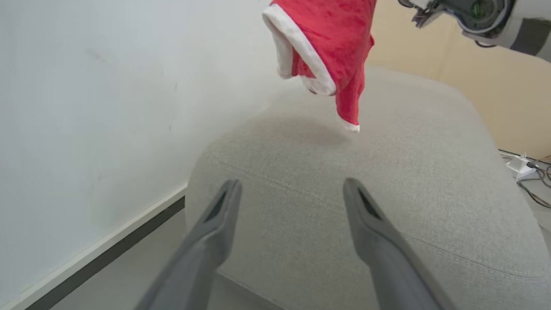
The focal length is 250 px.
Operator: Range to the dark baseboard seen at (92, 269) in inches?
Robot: roughly 21.3 in
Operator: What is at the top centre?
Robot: Red cloth with white trim
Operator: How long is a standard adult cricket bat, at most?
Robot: About 96.5 cm (38 inches)
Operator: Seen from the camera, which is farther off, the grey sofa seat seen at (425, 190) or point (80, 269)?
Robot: point (80, 269)
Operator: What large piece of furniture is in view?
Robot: A grey upholstered seat or pouf
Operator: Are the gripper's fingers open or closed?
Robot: The gripper's fingers are open, with a gap between them.
